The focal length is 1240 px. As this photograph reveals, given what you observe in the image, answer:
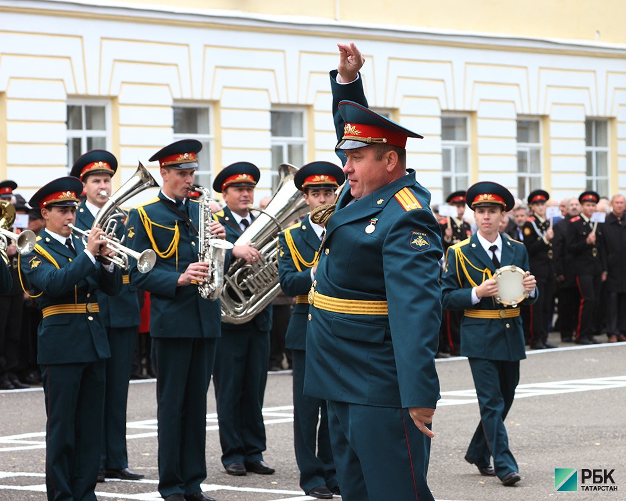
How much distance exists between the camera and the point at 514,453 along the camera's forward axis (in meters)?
10.3

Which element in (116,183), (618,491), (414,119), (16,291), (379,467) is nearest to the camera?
(379,467)

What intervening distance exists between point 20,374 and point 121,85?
741 centimetres

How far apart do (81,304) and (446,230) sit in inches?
417

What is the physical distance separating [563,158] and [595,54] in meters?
2.68

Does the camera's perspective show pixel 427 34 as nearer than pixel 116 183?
No

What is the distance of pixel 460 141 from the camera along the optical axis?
26.6 m

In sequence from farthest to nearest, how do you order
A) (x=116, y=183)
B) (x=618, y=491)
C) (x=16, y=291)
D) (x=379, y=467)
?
(x=116, y=183)
(x=16, y=291)
(x=618, y=491)
(x=379, y=467)

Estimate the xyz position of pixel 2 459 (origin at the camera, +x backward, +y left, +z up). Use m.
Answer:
(-10.09, 2.52, -1.70)

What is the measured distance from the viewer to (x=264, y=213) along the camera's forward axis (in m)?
10.7

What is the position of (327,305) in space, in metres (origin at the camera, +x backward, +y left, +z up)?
(-5.77, -0.07, -0.25)

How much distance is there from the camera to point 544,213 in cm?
2027

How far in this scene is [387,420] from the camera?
5539 mm

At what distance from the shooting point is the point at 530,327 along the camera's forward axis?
1898 cm

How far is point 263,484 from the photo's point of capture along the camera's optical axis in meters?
9.30

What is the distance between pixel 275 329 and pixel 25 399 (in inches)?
147

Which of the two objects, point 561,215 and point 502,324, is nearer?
point 502,324

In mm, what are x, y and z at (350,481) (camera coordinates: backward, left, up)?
(-5688, -170, -1058)

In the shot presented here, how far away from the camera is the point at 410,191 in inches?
225

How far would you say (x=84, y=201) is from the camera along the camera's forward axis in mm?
10305

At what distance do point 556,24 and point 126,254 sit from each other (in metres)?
21.8

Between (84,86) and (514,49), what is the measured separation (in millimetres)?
10690

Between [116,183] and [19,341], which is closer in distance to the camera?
[19,341]
